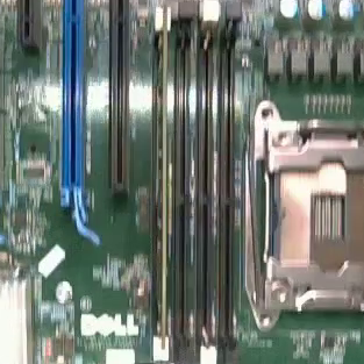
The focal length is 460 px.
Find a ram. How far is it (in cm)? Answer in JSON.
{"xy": [163, 175], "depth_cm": 20.9}
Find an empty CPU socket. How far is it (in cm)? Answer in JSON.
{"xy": [331, 217], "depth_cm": 21.0}
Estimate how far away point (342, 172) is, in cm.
20.8
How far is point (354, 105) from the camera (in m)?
0.21
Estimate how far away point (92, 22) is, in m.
0.21
